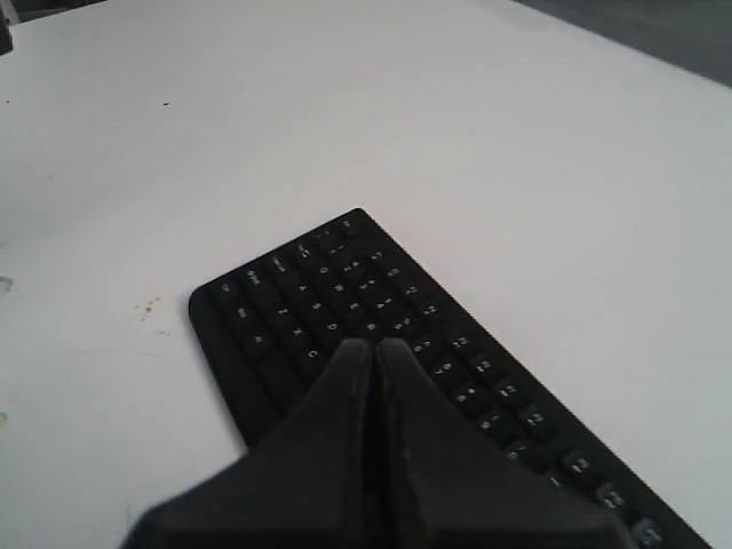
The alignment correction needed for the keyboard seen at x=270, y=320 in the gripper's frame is 2.2 in to the left and 3.4 in down.
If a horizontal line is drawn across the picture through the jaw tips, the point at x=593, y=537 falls below it.
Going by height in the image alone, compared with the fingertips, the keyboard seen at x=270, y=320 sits higher.
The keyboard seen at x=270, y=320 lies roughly 9.1 in from the fingertips.
